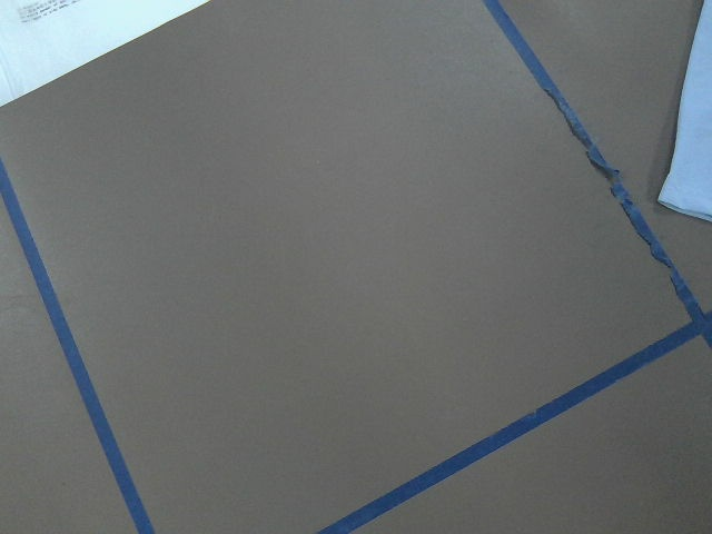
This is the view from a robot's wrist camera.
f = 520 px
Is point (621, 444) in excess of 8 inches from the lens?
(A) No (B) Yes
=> B
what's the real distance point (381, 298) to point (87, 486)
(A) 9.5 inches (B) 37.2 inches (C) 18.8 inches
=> A
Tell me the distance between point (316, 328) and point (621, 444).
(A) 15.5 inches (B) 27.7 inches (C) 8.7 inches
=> C
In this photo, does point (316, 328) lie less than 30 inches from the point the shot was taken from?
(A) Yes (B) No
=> A
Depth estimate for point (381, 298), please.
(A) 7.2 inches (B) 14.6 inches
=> B
